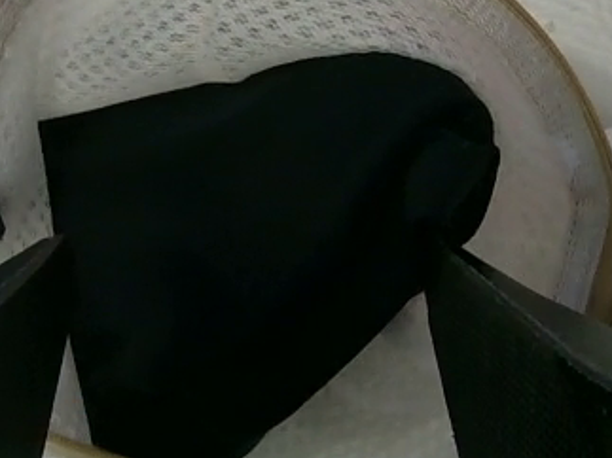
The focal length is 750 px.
Depth reading at the black bra at (254,205)?
A) 0.300 metres B) 0.173 metres
Answer: B) 0.173 metres
